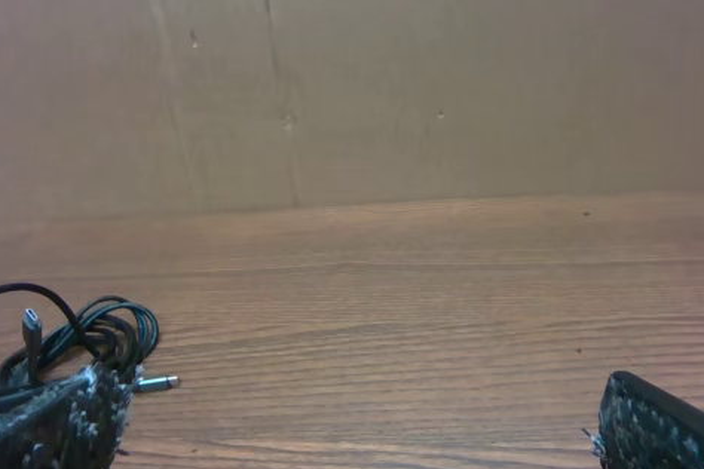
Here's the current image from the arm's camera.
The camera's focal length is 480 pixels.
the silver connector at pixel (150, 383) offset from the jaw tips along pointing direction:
0.207 meters.
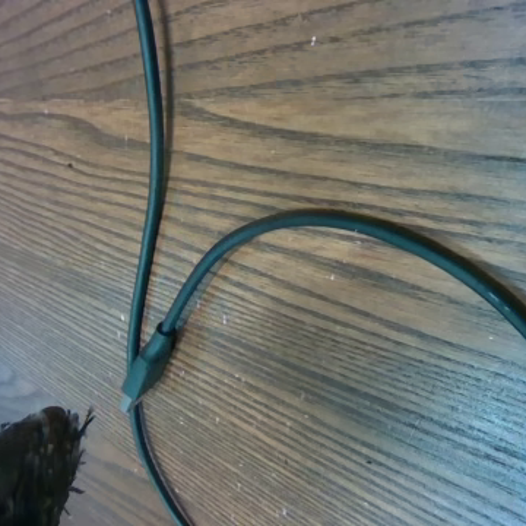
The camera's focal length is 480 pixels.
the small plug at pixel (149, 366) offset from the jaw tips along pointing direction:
0.075 meters.
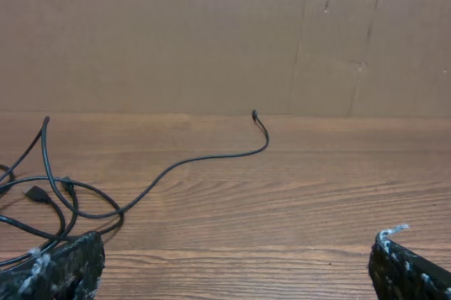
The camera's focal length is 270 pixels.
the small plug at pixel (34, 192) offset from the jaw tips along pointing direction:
0.224 meters.
